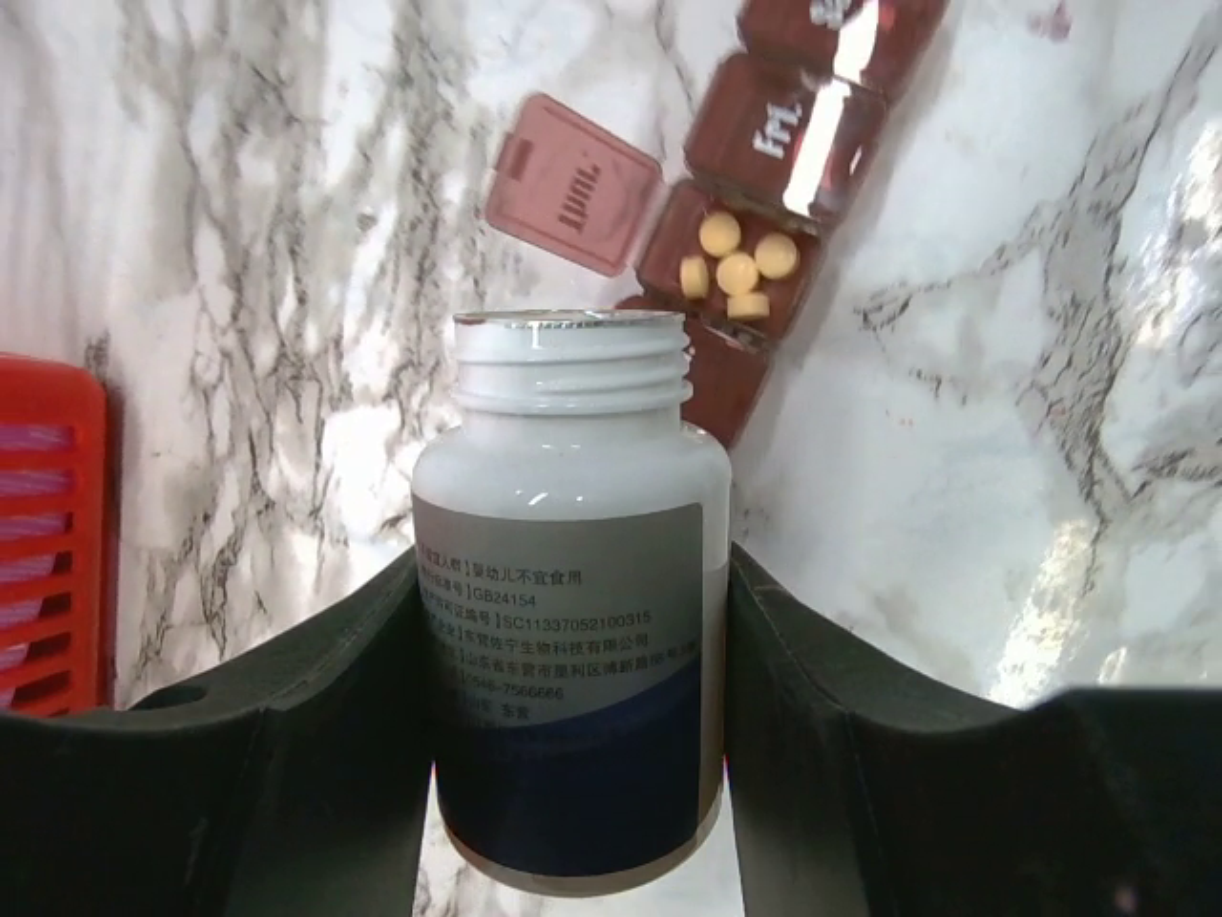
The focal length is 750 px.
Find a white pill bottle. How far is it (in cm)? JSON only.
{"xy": [569, 511], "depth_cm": 9.6}
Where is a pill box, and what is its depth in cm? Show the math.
Position in the image: (867, 42)
Endpoints: (751, 50), (925, 50)
Size in pixels = 925 - 751 = 174 px
Physical size ≈ 3.5 cm
Depth = focal length * physical size / size in pixels = 750 * 3.5 / 174 = 15.1 cm
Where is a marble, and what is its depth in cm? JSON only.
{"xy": [978, 459], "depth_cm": 17.5}
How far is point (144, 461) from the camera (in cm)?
26.5
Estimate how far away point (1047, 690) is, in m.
0.175
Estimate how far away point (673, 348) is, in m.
0.105
